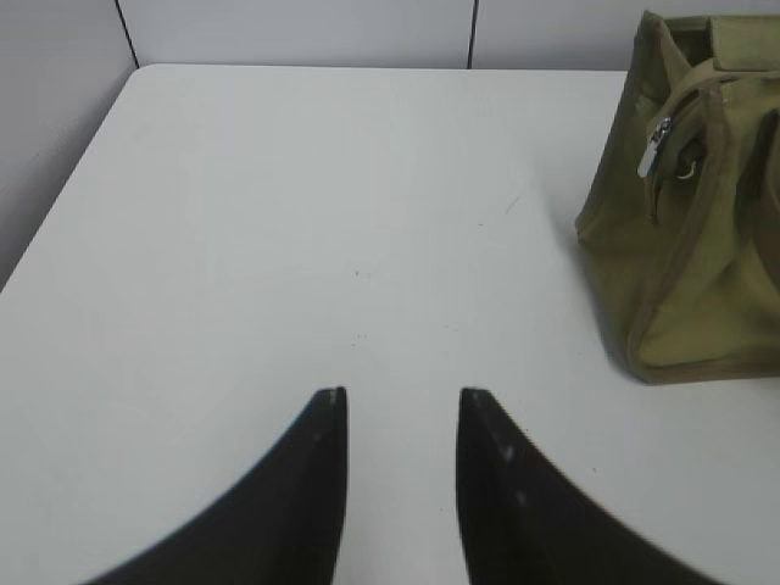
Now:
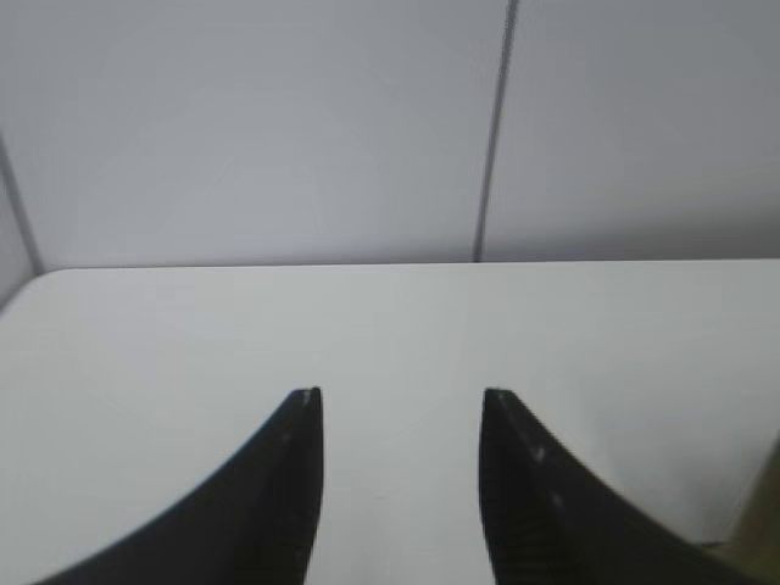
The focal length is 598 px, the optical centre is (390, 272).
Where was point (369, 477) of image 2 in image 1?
[373, 195]
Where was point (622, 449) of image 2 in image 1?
[537, 184]
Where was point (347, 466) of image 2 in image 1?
[359, 189]
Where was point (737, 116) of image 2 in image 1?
out of view
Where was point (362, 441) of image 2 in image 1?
[368, 177]
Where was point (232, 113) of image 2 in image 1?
out of view
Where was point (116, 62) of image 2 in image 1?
out of view
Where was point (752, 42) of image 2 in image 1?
out of view
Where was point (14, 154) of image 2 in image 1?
out of view
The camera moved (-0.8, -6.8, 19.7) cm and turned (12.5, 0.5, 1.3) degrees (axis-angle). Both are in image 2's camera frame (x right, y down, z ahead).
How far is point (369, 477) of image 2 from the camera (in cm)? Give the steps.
Same point in image 1: (373, 195)
Lens distortion: small
Corrected for the turn = (373, 195) rotated by (-12.5, -0.5, -1.3) degrees = (368, 326)
Disparity in y = 326 - 477 = -151 px
Pixels from centre = 326 - 272 = 54 px
Depth = (focal length * move down - pixels from centre * move ahead) / disparity = (598 * (-6.8) - 54 * 19.7) / (-151) = (-4066.4 - 1063.8) / (-151) = -5130.2 / (-151) = 34.0 cm
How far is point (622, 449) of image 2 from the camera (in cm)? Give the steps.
Same point in image 1: (537, 184)
Lens distortion: small
Corrected for the turn = (537, 184) rotated by (-12.5, -0.5, -1.3) degrees = (530, 312)
Disparity in y = 312 - 449 = -137 px
Pixels from centre = 312 - 272 = 40 px
Depth = (focal length * move down - pixels from centre * move ahead) / disparity = (598 * (-6.8) - 40 * 19.7) / (-137) = (-4066.4 - 788) / (-137) = -4854.4 / (-137) = 35.4 cm
